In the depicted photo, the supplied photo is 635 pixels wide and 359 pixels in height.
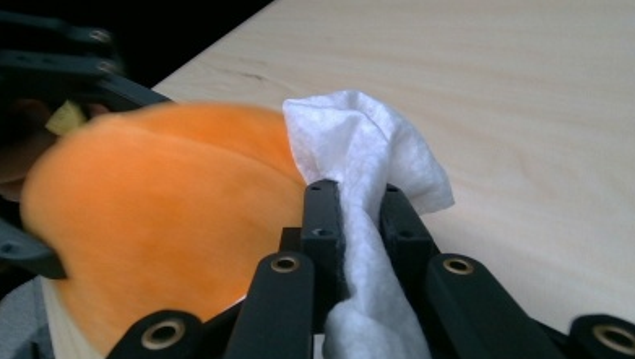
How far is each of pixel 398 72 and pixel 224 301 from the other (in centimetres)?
24.1

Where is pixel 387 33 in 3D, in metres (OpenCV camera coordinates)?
(0.067, -0.142, 0.342)

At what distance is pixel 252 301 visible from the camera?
0.059 meters

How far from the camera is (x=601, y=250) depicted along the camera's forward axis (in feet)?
0.460

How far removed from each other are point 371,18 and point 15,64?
12.85 inches

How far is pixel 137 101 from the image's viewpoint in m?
0.145

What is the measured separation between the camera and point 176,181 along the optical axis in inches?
4.24

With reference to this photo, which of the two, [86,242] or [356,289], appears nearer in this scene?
[356,289]

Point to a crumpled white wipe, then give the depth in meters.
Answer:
[361,145], 0.107 meters

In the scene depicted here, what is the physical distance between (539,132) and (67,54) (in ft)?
0.791

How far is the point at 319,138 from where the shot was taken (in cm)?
11.0

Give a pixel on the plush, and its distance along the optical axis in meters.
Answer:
[166, 207], 0.117 meters

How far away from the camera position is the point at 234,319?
0.066 meters

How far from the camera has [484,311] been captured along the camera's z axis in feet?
0.184

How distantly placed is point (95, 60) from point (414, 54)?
235mm

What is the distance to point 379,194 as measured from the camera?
0.095 meters

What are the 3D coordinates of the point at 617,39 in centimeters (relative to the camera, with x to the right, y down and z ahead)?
(18.6, -8.7, 22.0)

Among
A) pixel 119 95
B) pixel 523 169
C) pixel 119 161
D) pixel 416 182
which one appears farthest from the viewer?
pixel 523 169

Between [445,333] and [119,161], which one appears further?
[119,161]
